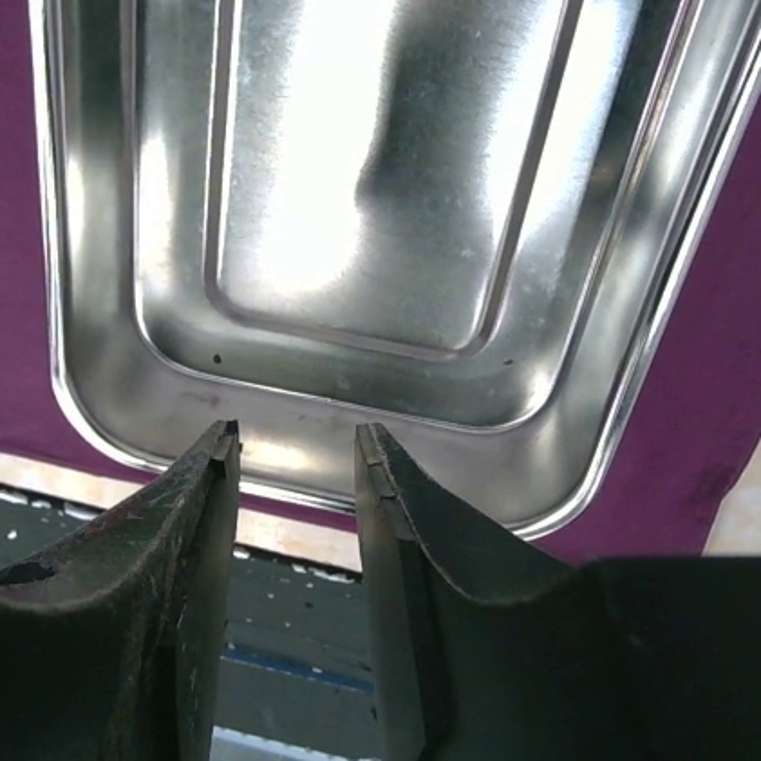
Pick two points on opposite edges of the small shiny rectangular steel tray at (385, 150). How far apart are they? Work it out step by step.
Real span ≈ 16.9 cm
Edge pixels: (46, 213), (707, 213)
Span in pixels = 707 − 46 = 661 px
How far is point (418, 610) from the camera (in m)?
0.072
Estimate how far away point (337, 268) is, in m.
0.223
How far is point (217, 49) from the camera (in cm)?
19.9
